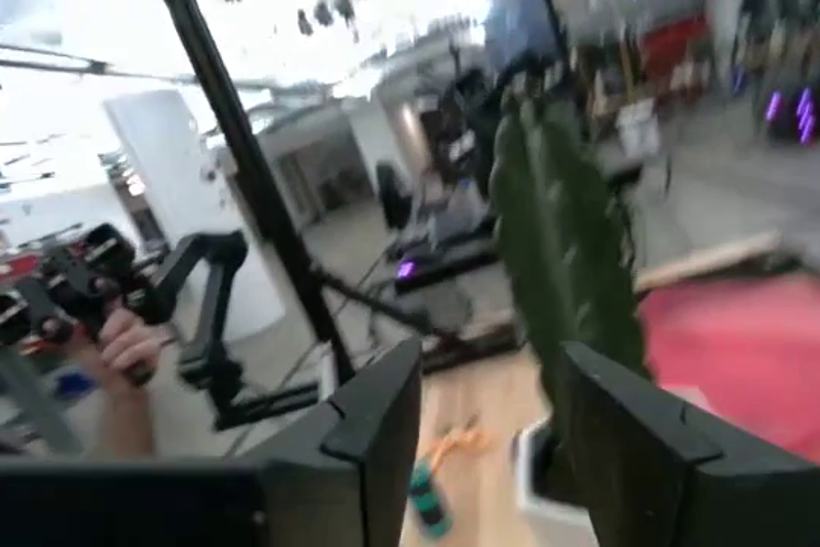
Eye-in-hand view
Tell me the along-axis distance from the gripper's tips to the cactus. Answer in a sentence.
Only counting the approach direction, the cactus is forward of the fingertip plane by 15.2 cm.

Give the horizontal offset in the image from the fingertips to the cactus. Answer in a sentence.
Measured sideways from the fingers, the position of the cactus is 5.4 cm to the right.

